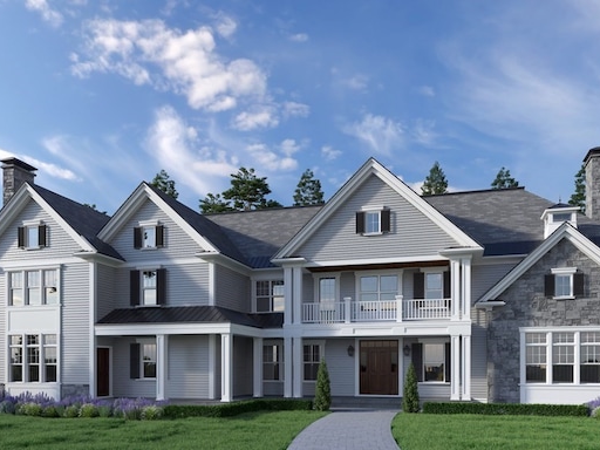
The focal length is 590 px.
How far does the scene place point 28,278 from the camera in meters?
26.3

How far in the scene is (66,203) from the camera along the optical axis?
1094 inches

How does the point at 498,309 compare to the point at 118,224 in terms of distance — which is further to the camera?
the point at 118,224

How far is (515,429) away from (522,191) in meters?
14.3

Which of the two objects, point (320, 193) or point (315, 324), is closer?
point (315, 324)

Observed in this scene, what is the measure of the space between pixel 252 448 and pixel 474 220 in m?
16.6

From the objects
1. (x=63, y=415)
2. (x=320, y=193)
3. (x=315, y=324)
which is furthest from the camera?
(x=320, y=193)

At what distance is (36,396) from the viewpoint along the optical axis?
22.4 meters

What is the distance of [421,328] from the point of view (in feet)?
75.0

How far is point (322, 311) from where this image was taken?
25233 millimetres

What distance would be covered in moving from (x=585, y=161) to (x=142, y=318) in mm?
20429

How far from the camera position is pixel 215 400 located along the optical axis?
2408 cm

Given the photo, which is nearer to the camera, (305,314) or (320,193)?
(305,314)

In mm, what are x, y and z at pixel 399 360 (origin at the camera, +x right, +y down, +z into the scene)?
(4213, 5755, 24883)

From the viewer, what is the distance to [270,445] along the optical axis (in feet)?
44.3

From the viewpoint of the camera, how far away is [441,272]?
2451 cm

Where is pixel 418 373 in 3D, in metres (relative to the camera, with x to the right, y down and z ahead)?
(5.01, 6.24, 24.60)

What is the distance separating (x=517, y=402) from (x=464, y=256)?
5693 millimetres

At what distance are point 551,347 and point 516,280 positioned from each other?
270 cm

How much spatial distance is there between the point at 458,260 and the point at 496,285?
1740mm

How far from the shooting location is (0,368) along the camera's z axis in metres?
26.1

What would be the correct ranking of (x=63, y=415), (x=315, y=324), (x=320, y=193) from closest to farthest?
(x=63, y=415)
(x=315, y=324)
(x=320, y=193)

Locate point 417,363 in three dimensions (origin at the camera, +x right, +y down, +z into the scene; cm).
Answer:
(497, 585, 2464)
